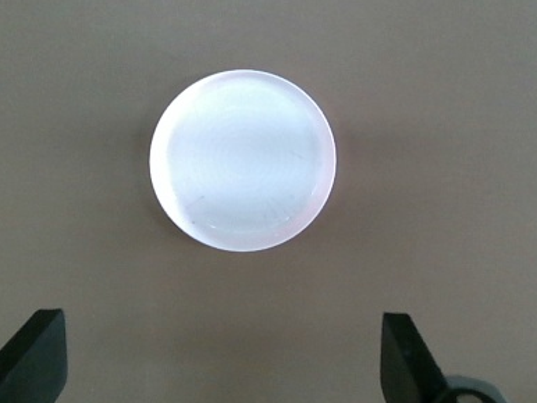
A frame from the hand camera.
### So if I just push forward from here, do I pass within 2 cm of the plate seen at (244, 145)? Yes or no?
Yes.

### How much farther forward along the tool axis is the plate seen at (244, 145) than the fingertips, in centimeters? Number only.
38.9

